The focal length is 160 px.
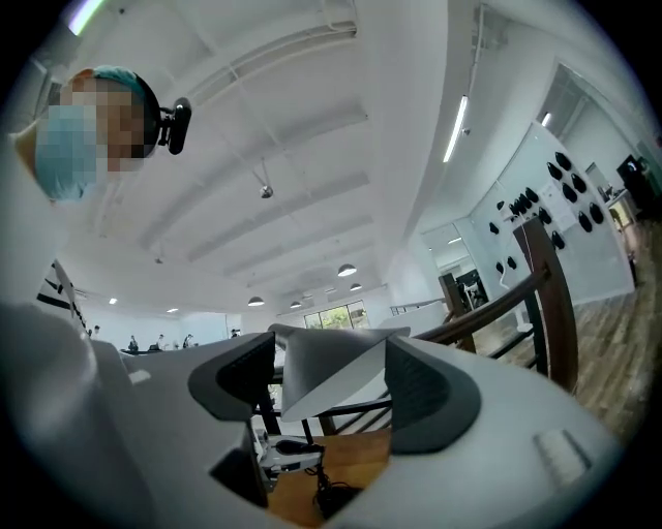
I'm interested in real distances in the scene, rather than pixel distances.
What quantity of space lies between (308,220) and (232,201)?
6.370ft

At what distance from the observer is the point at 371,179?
323.2 centimetres

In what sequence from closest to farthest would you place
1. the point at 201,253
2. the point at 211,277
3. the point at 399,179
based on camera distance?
the point at 399,179
the point at 201,253
the point at 211,277

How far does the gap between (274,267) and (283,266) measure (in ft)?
1.162

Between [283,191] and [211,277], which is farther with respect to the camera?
[211,277]

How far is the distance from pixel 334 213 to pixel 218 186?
277.8cm

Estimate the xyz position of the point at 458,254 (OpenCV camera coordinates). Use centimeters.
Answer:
(302.1, -13.1, 302.5)

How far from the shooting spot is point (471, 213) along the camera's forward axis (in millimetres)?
2869

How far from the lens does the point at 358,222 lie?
180.99 inches

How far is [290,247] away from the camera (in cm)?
487.6

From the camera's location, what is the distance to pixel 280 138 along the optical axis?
203.6 cm

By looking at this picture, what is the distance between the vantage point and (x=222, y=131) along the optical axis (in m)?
1.609

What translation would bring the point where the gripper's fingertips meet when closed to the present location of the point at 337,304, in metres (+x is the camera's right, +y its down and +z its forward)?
(0.439, 1.975, 6.955)

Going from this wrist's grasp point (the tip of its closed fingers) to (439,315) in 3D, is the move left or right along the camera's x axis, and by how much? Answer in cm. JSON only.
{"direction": "right", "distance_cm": 154.2}

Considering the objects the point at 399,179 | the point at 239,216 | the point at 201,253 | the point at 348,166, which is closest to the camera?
the point at 399,179

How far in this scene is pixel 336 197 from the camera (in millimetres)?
3588

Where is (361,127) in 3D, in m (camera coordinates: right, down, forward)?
(0.554, -2.219, 2.130)

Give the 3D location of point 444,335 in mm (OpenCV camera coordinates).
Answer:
(461, 299, 506)

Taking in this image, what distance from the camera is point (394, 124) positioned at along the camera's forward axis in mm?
1406

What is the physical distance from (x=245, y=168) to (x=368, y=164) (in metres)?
2.391

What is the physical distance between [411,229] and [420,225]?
3.395 feet

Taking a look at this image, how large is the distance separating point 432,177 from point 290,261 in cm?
508.6

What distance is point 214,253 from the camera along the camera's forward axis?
4252mm

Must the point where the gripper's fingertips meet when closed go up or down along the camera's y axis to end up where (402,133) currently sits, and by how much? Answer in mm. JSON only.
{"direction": "up", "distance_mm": 1444}

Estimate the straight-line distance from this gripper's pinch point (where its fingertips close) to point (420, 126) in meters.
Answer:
1.757
